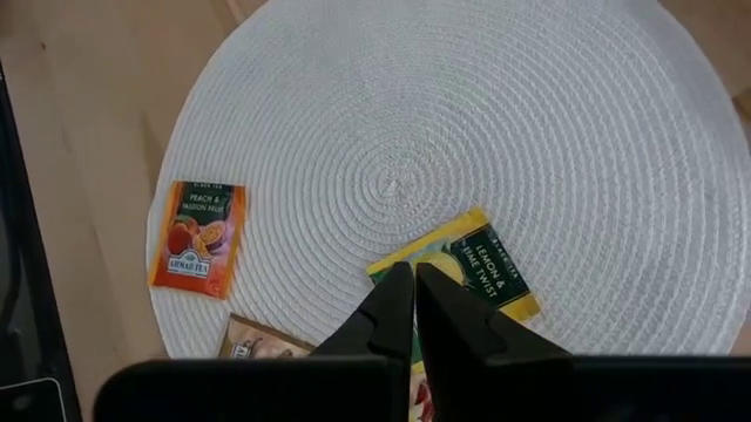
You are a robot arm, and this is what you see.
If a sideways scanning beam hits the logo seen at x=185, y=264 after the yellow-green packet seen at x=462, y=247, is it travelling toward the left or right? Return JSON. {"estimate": "left"}
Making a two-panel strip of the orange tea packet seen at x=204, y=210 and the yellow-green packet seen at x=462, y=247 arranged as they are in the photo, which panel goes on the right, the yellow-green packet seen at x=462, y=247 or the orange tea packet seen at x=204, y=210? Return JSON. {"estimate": "the yellow-green packet"}
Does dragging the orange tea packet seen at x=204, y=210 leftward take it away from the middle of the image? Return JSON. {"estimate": "yes"}
